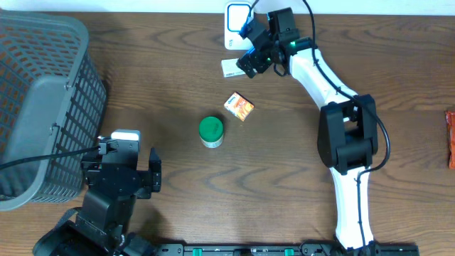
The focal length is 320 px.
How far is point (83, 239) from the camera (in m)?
0.45
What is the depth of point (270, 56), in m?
0.83
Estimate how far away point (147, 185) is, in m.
0.55
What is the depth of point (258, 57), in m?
0.87
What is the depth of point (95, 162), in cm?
53.0
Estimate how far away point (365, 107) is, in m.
0.56
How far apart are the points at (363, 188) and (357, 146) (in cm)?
9.8
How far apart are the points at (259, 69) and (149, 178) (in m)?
0.46
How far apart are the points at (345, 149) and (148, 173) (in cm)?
34.6
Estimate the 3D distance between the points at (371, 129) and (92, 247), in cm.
48.1
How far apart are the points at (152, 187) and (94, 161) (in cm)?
11.1
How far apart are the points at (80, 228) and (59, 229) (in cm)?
2.6
